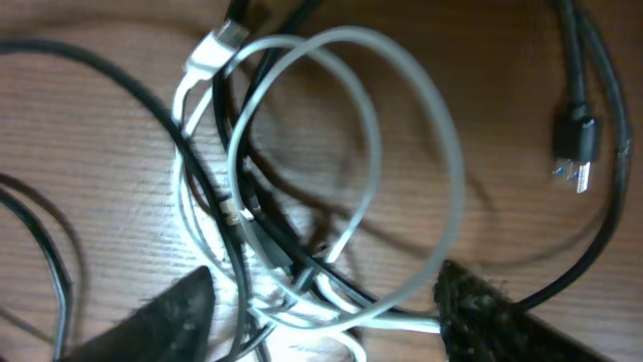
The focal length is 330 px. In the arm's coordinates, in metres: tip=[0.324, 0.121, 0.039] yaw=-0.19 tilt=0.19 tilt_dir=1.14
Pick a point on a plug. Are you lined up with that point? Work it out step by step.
Plug: at (577, 130)
Where the gripper would land: (314, 231)
Error right in the picture ≈ 0.102 m
Error up in the picture ≈ 0.045 m
Picture right, in the arm's axes = (cos(yaw), sin(yaw)) = (cos(-0.19), sin(-0.19)) = (0.982, -0.189)
Picture up, in the arm's axes = (-sin(yaw), cos(yaw)) = (0.189, 0.982)
Move = error right × picture right + error up × picture up = 0.102 × (0.982, -0.189) + 0.045 × (0.189, 0.982) = (0.109, 0.025) m
New position = tip + move = (0.324, 0.121) + (0.109, 0.025) = (0.433, 0.146) m
Distance to move = √(0.109² + 0.025²) = 0.112 m
Lined up (within 0.02 m)? 0.112 ≥ 0.02, so no
